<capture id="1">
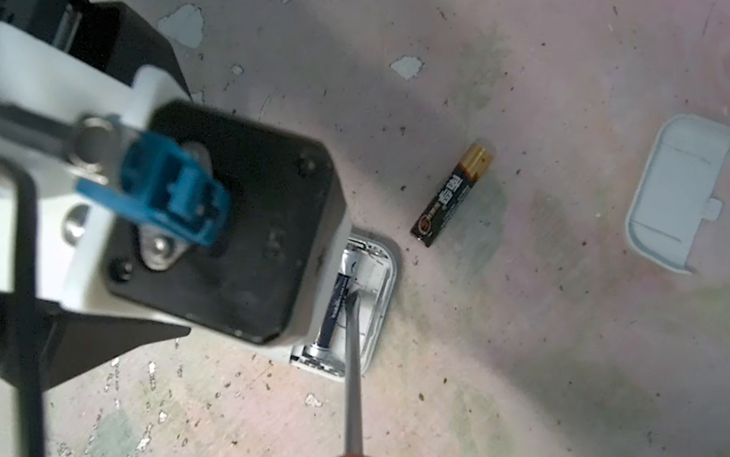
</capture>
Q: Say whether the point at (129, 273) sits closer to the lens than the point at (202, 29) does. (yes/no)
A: yes
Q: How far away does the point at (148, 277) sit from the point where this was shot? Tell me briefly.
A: I'd say 3.1 in.
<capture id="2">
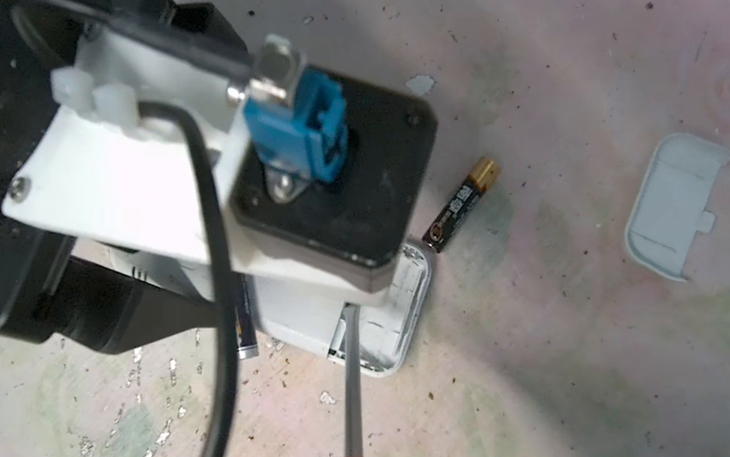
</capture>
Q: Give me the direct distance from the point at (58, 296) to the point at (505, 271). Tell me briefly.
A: 6.7 in or so.
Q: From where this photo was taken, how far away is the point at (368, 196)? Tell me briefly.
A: Estimated at 3.5 in.
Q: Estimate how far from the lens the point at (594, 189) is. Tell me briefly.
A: Its depth is about 9.1 in.
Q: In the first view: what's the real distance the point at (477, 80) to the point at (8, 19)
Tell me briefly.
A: Just about 6.6 in.
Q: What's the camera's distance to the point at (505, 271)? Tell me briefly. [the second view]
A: The depth is 8.9 in.
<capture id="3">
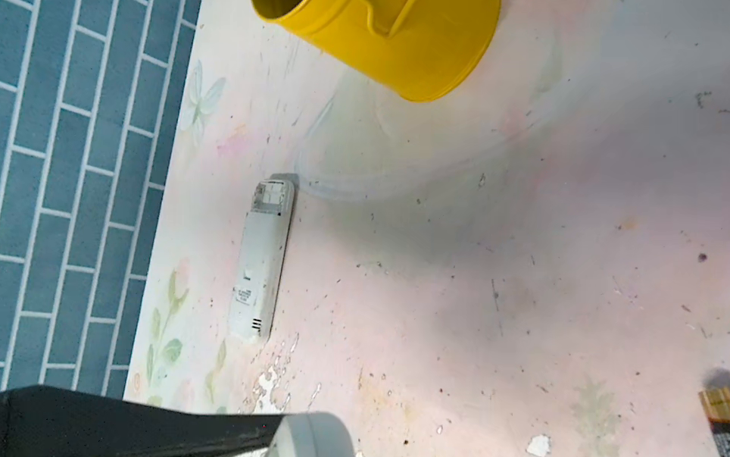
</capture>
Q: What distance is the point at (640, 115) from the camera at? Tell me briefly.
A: 9.6 in.
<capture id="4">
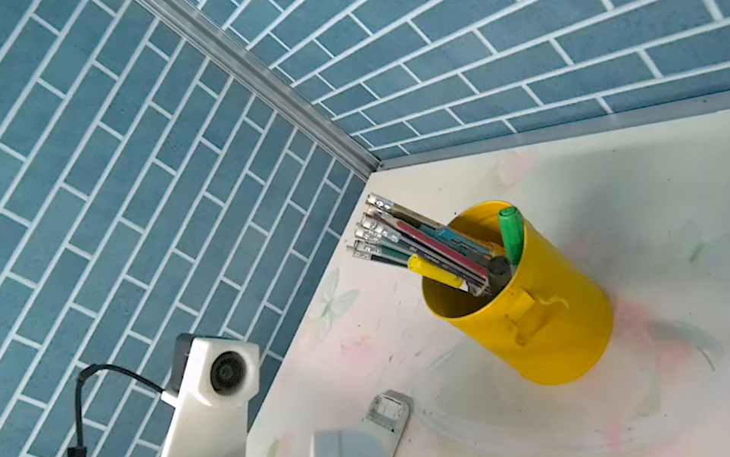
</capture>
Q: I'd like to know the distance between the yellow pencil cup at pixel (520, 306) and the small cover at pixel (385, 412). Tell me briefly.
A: I'd say 9.7 in.
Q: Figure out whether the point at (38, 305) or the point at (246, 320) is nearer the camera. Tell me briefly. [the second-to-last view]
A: That would be the point at (246, 320).
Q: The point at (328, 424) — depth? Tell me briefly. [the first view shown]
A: Approximately 8.2 in.
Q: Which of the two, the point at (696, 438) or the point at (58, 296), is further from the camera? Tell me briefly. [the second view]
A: The more distant is the point at (696, 438).
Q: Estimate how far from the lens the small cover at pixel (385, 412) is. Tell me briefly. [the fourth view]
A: That's 20.9 in.
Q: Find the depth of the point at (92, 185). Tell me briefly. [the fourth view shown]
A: I'd say 27.2 in.
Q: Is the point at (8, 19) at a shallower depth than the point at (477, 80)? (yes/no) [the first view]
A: yes
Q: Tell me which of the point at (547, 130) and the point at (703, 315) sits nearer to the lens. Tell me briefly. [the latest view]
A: The closer one is the point at (703, 315).
